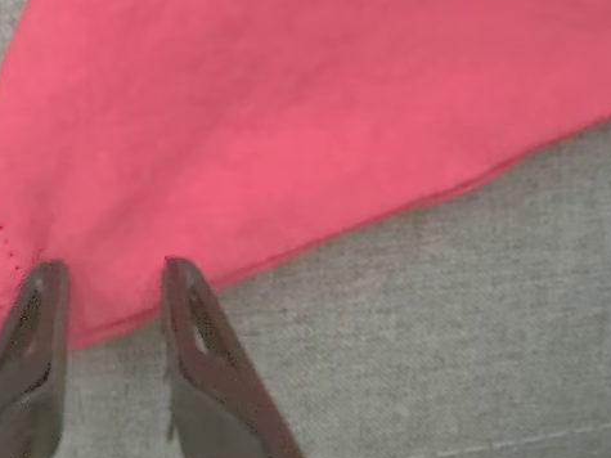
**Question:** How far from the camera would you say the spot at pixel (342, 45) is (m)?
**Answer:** About 0.127 m.

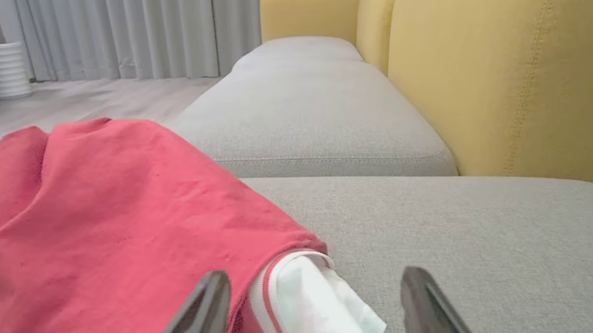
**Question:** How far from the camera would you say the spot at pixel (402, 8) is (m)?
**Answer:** About 1.470 m.

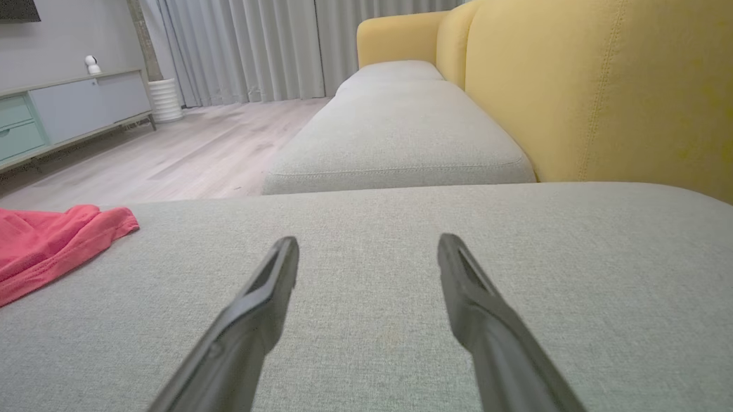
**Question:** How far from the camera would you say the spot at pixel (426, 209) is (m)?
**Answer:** About 0.399 m.

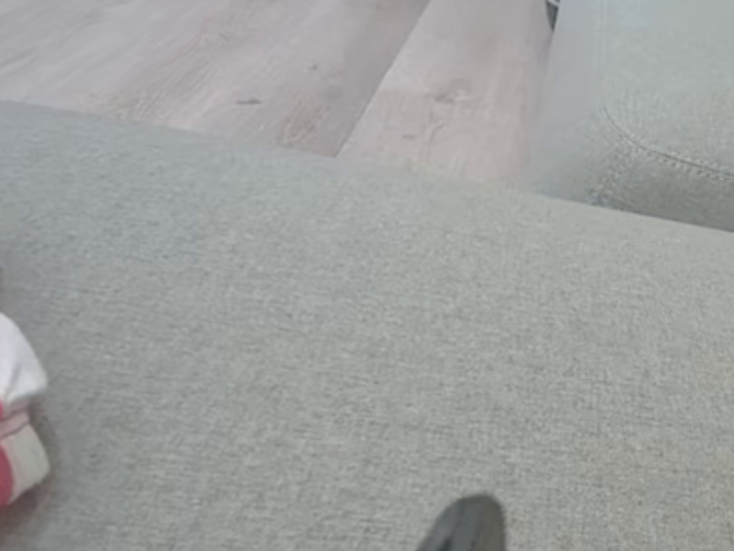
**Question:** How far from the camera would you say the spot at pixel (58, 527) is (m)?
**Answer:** About 0.236 m.

